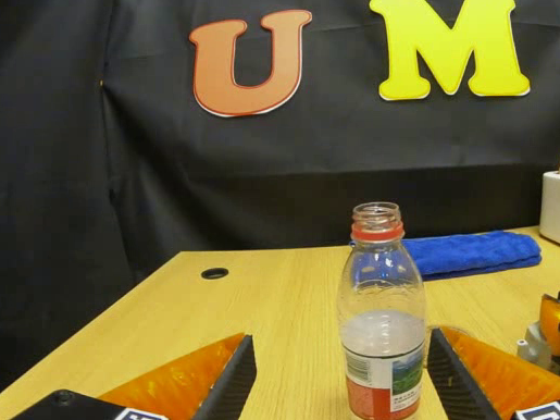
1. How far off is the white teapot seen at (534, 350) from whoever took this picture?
21 cm
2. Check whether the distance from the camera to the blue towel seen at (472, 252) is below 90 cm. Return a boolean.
true
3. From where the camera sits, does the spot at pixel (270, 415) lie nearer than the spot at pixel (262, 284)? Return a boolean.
true
